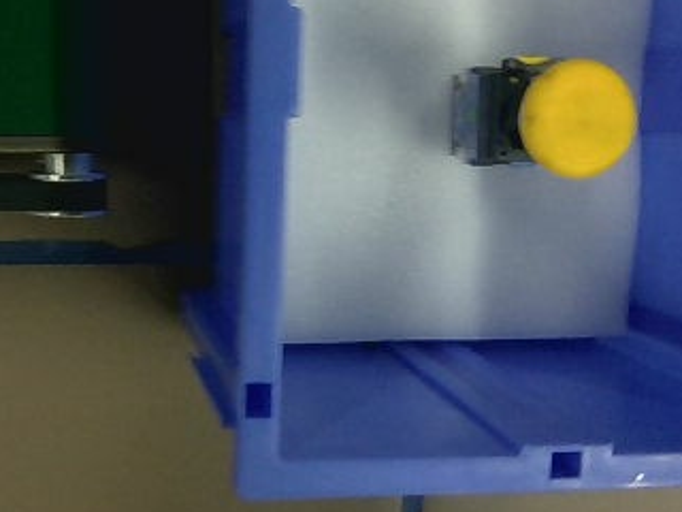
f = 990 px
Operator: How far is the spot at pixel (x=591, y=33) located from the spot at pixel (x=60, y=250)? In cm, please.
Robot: 23
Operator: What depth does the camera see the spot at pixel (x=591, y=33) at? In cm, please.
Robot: 41
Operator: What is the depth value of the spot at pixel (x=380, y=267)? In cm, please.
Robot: 40
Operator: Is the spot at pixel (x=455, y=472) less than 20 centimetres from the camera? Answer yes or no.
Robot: no
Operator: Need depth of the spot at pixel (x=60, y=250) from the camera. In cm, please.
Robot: 39
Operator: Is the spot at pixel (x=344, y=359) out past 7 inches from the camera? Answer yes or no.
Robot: yes
